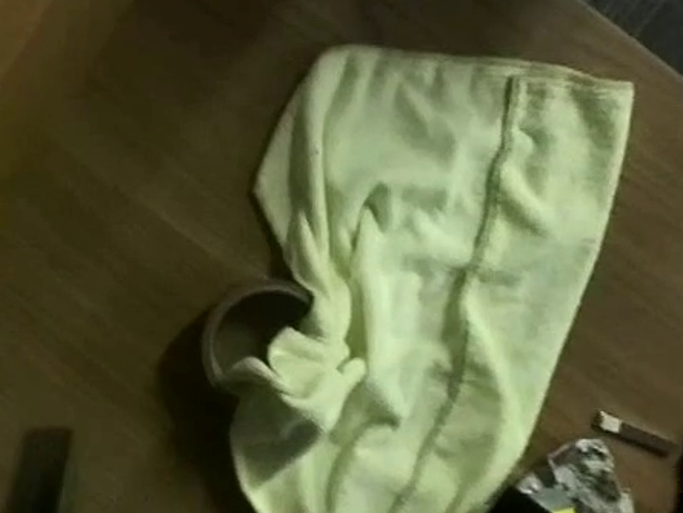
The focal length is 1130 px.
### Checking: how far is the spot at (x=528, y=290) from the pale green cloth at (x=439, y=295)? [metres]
0.061

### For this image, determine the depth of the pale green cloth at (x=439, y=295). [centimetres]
80.4

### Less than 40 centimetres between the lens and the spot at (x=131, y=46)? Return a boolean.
False

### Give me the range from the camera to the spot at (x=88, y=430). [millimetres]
779

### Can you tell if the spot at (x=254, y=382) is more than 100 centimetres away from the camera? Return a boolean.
False

